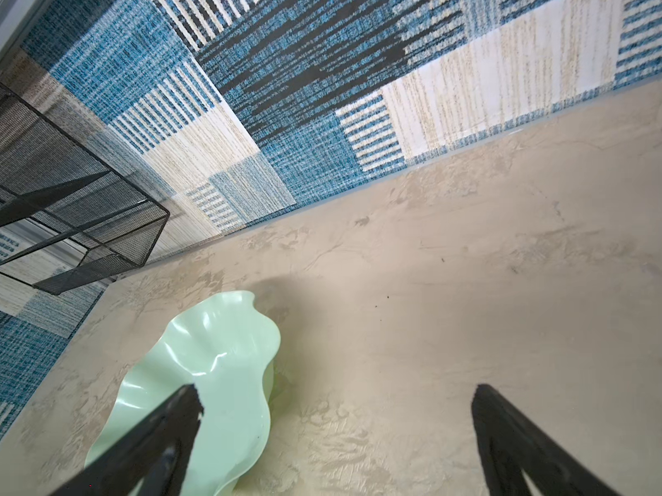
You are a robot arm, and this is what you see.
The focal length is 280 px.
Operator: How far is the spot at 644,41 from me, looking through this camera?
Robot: 29.9 cm.
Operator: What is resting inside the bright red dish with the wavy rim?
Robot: The dish with the wavy rim is pale mint green rather than bright red, and nothing is visible inside it.
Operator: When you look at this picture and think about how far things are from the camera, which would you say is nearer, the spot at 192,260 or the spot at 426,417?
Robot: The spot at 426,417.
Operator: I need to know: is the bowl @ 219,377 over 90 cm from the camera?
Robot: No.
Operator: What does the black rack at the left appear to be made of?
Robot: The black rack appears to be made of metal wire mesh.
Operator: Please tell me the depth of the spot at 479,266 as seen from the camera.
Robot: 26.9 cm.
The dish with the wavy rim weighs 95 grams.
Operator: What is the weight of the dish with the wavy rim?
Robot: 95 grams
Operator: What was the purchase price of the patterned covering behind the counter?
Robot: The purchase price of the patterned covering cannot be determined from the photo.
